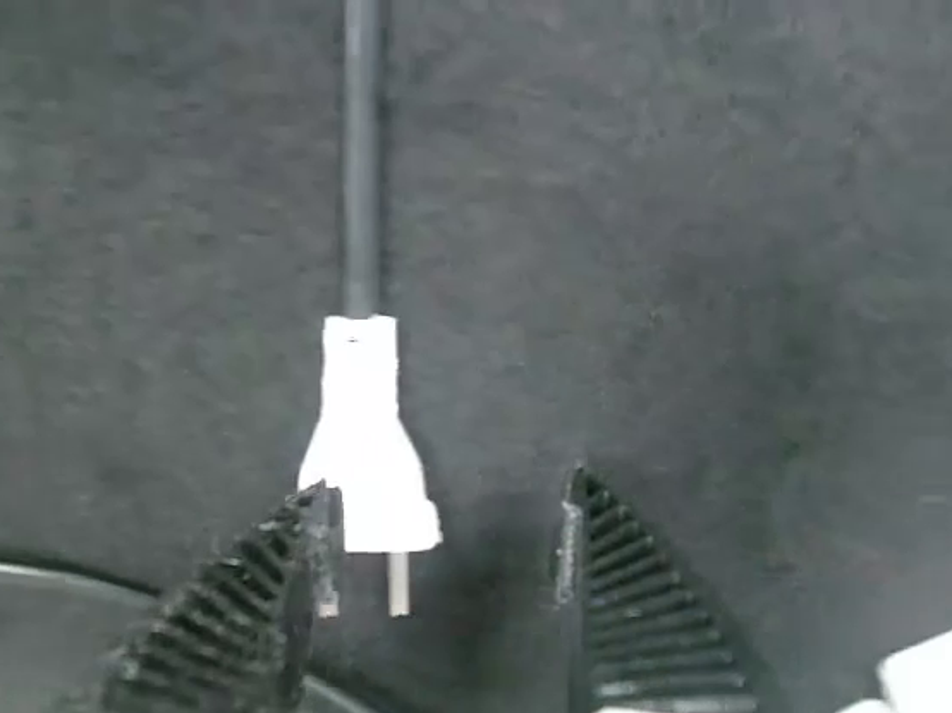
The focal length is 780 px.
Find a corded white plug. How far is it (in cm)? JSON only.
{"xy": [363, 454], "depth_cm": 13.6}
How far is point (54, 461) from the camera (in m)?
0.14
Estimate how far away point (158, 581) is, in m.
0.15
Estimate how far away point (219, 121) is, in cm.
11.8
